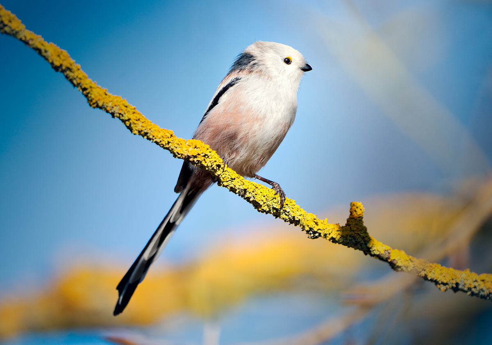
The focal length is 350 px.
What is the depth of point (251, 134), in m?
0.139
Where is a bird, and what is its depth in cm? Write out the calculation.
Position in the image: (233, 137)
Edges: (113, 314), (292, 48)
Apparent size = √((292 − 113)² + (314 − 48)²) = 321 px
Real size ≈ 13.5 cm
Depth = focal length × real size ÷ apparent size = 350 × 13.5 ÷ 321 = 14.7 cm
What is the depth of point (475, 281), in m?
0.114
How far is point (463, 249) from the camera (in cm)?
19.3
